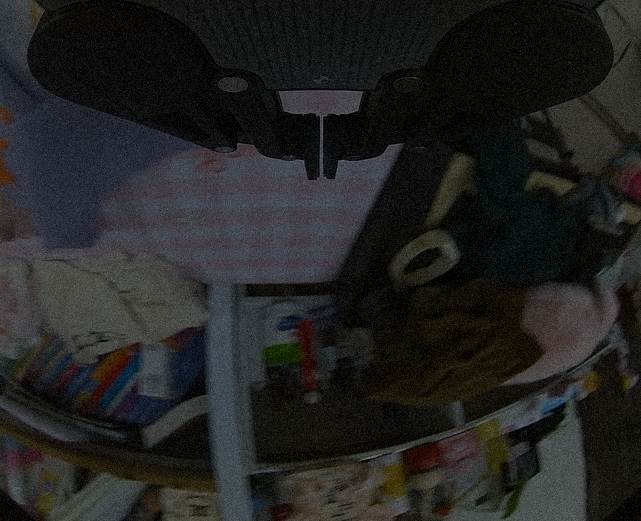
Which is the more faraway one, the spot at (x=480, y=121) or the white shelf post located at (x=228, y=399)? the white shelf post located at (x=228, y=399)
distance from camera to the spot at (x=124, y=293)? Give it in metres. 0.374m
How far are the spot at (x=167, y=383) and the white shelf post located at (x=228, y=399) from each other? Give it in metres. 0.107m
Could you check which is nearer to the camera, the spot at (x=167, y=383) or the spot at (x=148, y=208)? the spot at (x=148, y=208)
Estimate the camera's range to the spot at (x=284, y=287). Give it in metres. 0.508m
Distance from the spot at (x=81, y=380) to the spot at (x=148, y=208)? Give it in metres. 0.383m
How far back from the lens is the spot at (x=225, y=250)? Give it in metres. 0.385m
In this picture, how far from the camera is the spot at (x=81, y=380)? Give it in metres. 0.373m
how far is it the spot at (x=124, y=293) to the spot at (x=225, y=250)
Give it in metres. 0.179m
